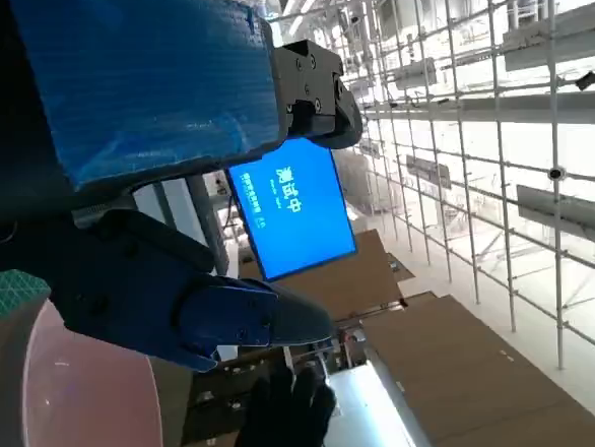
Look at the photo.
Question: How far back from the lens is the spot at pixel (328, 158)? [m] A rough figure will do.
Answer: 1.4

Question: Estimate the camera's range to the spot at pixel (335, 228). [m] A rough figure will do.
Answer: 1.4

Question: distance from camera to the spot at pixel (331, 202)? [m] A rough figure will do.
Answer: 1.4

Question: The spot at pixel (302, 193) is how far from the camera? [m] A rough figure will do.
Answer: 1.4

Question: Tell me the distance from the camera to the spot at pixel (199, 200). [m] A rough figure will do.
Answer: 1.2

Question: What's the camera's distance to the spot at pixel (328, 200)? [m] A rough figure will do.
Answer: 1.4

